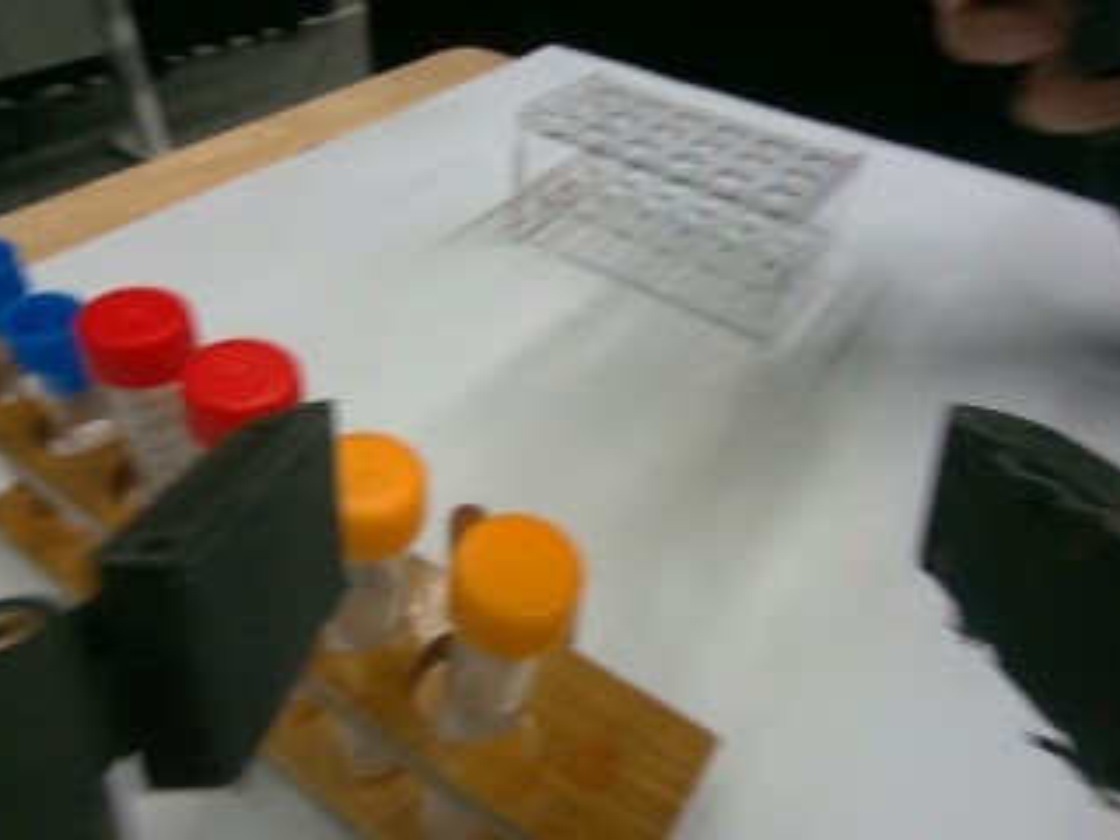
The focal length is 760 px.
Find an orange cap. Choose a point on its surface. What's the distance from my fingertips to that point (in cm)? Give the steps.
Where the fingertips would meet: at (628, 471), depth ≈ 11.4 cm
Orange cap: at (519, 568), depth ≈ 11.7 cm
Ahead = object depth − fingertip depth = 11.7 − 11.4 = 0.3 cm
Right of the fingertips ≈ -1.6 cm
Down from the fingertips ≈ 1.5 cm
Straight-line distance = √(ahead² + right² + down²) = √(0.3² + (-1.6)² + 1.5²) = 2.2 cm
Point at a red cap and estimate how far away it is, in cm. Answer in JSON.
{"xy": [134, 323], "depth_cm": 14.4}
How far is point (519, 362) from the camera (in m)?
0.35
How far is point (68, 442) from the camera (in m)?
0.18
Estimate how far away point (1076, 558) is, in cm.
6.9
